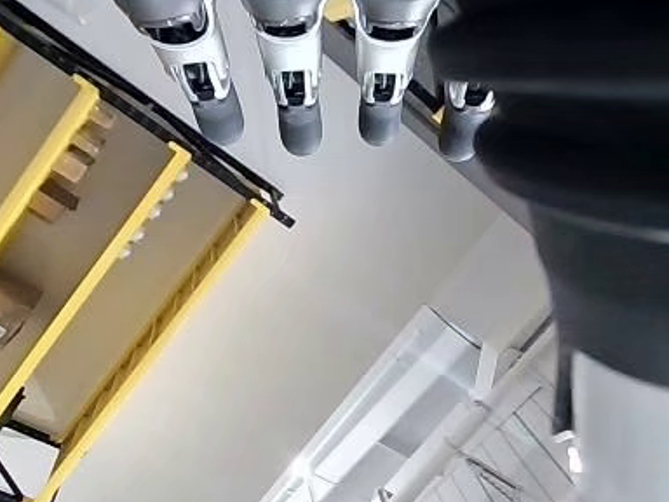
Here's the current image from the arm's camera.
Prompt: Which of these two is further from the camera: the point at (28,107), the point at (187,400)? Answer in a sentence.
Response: The point at (187,400) sits farther back.

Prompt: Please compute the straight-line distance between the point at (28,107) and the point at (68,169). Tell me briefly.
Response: Somewhere around 0.21 m.

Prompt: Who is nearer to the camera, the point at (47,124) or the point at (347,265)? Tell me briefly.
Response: Should be the point at (47,124).

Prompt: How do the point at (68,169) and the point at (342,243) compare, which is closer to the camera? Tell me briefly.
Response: The point at (68,169), I think.

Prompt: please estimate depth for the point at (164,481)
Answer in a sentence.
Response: The camera is 2.09 m from the point at (164,481).

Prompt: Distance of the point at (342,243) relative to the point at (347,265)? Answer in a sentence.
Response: I'd say 0.09 m.

